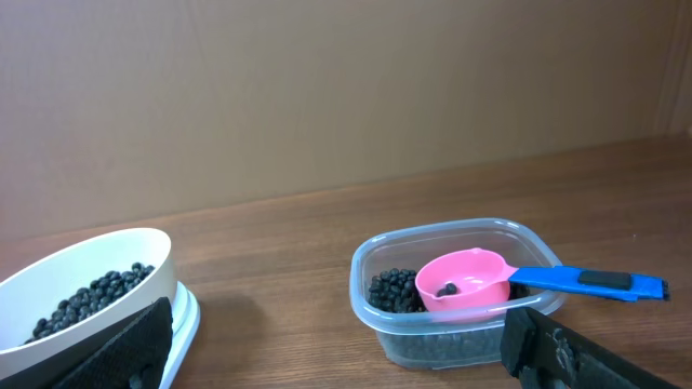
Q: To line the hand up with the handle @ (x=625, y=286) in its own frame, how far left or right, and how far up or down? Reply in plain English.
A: Move the gripper 16.8 cm right and 6.5 cm down.
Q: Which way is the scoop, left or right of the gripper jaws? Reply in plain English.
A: I'd say right.
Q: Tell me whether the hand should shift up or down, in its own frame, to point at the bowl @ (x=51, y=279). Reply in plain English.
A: To aim directly at the bowl @ (x=51, y=279), the end effector must shift, in its own frame, down.
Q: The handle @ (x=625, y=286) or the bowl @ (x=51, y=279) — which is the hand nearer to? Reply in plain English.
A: Closest is the handle.
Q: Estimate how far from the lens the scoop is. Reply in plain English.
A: That's 31.1 cm.
